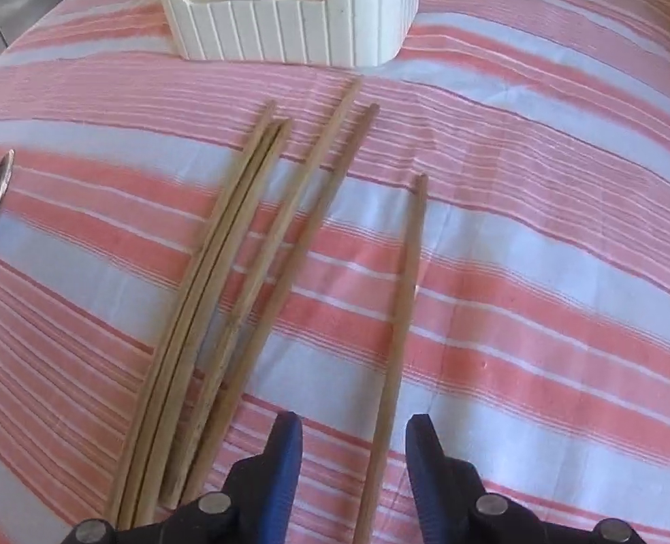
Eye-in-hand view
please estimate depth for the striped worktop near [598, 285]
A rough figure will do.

It's roughly 16 centimetres from the lens.

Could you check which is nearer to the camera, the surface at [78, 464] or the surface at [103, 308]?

The surface at [78, 464] is closer to the camera.

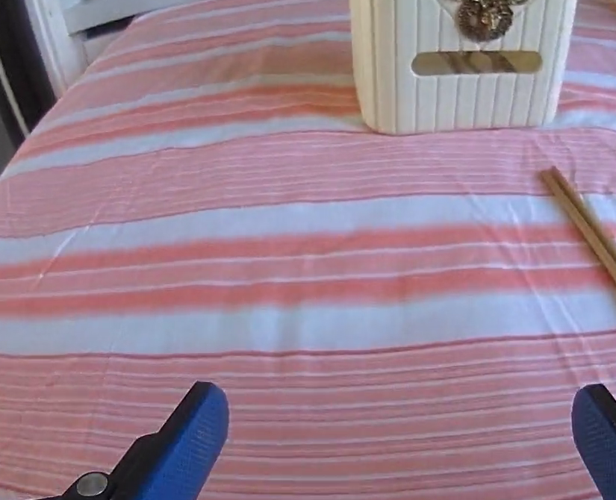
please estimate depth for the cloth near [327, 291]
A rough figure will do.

It's roughly 24 centimetres from the lens.

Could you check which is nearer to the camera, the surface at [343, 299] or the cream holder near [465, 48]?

The surface at [343, 299] is closer to the camera.

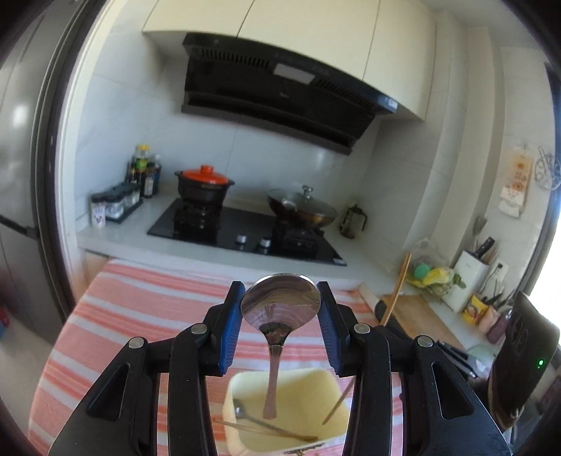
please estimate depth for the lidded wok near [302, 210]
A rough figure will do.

It's roughly 79 centimetres from the lens.

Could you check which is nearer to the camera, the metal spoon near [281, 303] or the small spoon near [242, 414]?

The metal spoon is closer to the camera.

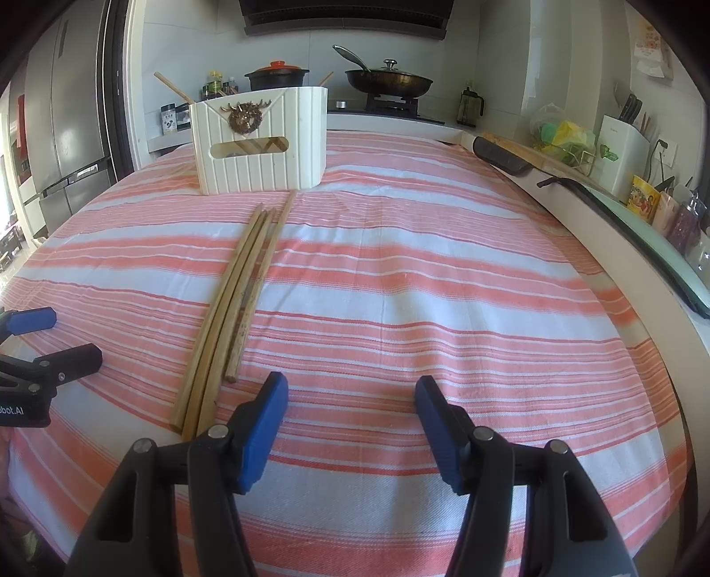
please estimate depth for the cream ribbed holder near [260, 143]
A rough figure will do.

It's roughly 25 centimetres from the lens.

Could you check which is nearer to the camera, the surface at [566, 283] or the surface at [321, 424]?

The surface at [321, 424] is closer to the camera.

